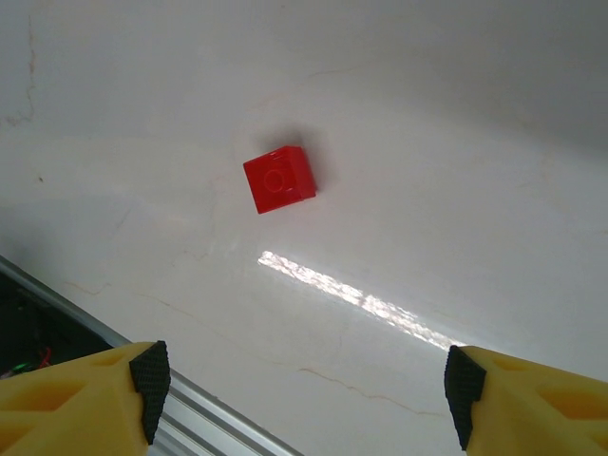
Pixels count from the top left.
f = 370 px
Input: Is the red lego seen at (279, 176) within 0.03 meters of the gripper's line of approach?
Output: Yes.
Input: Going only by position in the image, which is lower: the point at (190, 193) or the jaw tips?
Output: The jaw tips.
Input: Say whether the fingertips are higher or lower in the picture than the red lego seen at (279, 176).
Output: Lower.
